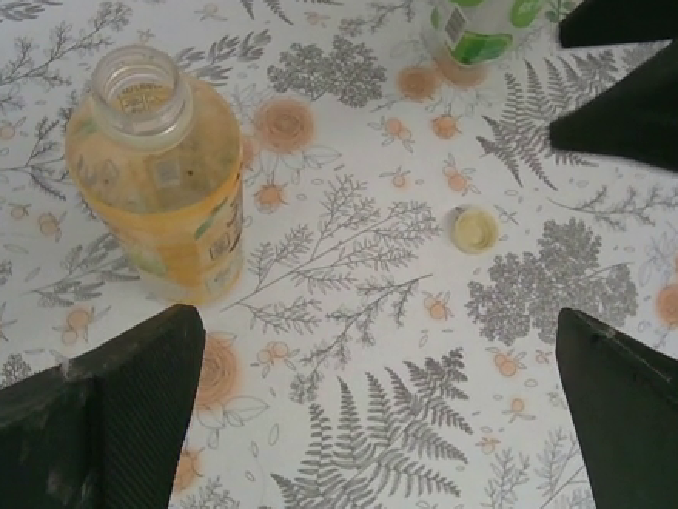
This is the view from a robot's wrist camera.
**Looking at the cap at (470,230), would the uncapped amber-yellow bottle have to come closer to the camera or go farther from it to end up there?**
Farther

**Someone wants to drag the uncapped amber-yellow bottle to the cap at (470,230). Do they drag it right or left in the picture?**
Right

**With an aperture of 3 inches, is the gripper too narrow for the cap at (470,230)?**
Nope

